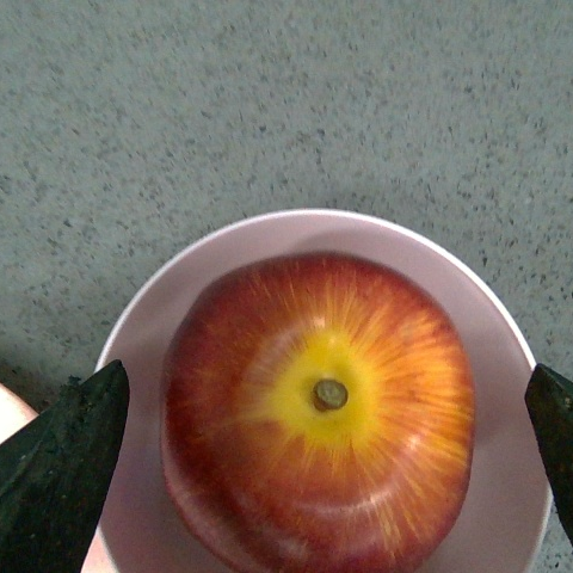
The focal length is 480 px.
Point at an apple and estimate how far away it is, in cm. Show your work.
Location: (320, 408)
Edge pixels: (162, 413), (473, 413)
Span in the image = 473 - 162 = 311 px
True span ≈ 6.2 cm
Distance = focal length × true span / span in the image = 480 × 6.2 / 311 = 9.6 cm
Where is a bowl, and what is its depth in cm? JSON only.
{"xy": [500, 549], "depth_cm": 11.1}
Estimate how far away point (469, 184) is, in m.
0.191
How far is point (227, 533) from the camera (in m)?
0.087
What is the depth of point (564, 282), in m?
0.180
